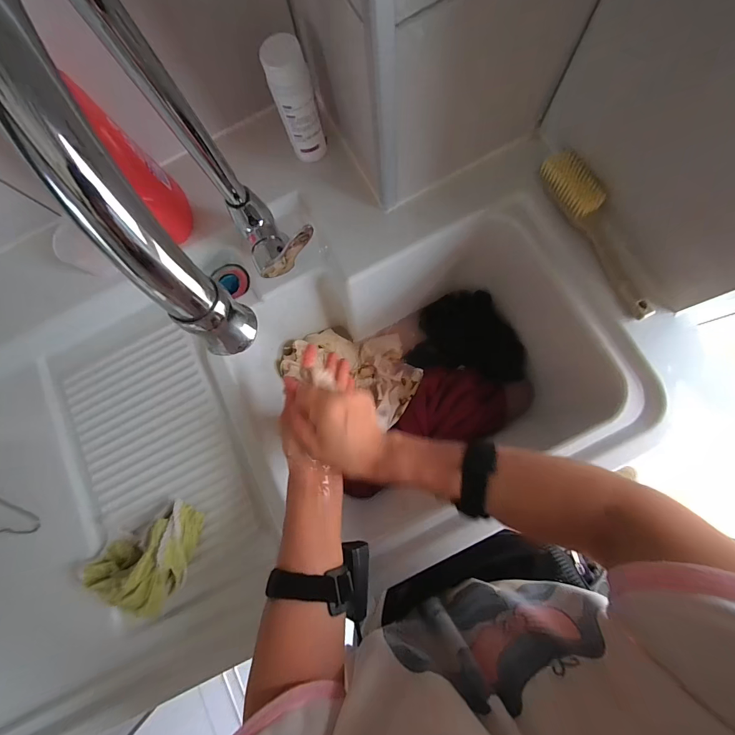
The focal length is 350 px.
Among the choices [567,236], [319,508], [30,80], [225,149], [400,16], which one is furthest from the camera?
[225,149]

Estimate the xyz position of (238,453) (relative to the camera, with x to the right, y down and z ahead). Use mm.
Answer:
(-172, 115, 464)

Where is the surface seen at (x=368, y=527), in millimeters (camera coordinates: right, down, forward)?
(2, 268, 582)

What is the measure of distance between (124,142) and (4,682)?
93.0 centimetres

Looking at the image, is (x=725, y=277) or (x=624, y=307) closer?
(x=725, y=277)

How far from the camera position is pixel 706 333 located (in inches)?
33.29

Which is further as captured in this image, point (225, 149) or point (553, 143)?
point (225, 149)

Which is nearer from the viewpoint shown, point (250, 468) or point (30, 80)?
point (30, 80)

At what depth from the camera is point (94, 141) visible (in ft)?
0.363

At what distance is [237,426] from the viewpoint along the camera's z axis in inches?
18.29

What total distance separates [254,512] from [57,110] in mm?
445

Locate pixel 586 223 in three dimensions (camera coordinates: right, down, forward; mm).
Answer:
(268, -176, 425)

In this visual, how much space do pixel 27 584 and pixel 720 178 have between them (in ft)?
3.912

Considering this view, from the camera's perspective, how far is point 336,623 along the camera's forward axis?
0.312 m

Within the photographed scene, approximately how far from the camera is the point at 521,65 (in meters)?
0.369

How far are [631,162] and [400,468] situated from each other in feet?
1.369

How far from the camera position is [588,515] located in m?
0.244

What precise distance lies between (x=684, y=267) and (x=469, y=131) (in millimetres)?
291

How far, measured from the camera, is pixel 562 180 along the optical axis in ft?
1.398

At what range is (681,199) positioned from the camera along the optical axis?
367 mm

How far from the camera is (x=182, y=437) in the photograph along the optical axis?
0.486 m

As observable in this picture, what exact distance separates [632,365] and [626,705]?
1.135ft

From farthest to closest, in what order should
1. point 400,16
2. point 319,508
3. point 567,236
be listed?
point 567,236
point 319,508
point 400,16
